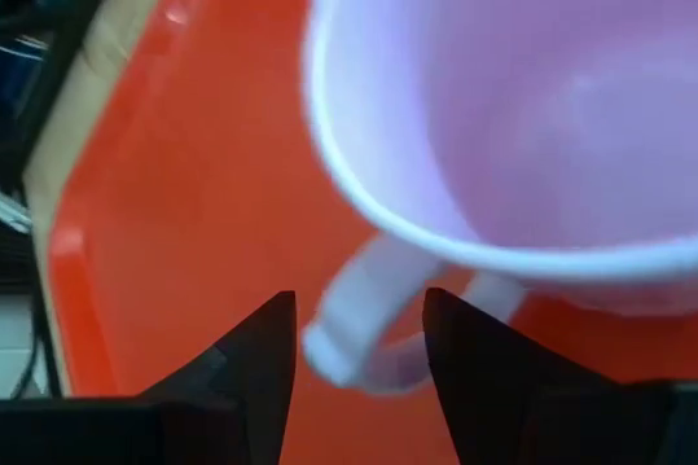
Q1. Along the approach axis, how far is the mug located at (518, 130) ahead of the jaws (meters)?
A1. 0.049 m

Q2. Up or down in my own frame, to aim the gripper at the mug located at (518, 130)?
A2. up

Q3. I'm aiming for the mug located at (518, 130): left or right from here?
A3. right

